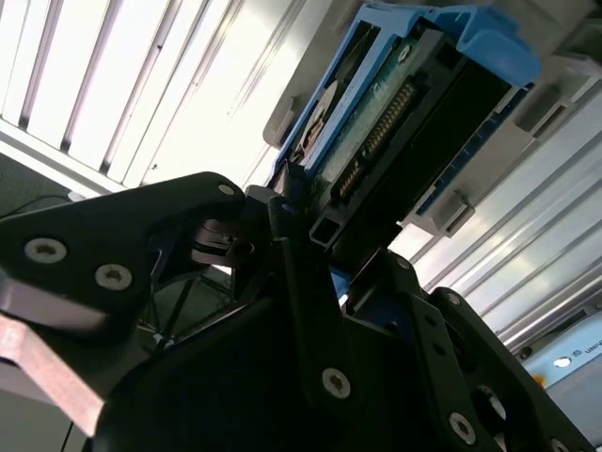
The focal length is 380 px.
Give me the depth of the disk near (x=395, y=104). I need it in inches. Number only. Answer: 4.0
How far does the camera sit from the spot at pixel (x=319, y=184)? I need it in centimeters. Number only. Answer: 13.4
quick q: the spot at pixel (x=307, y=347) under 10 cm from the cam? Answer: Yes.
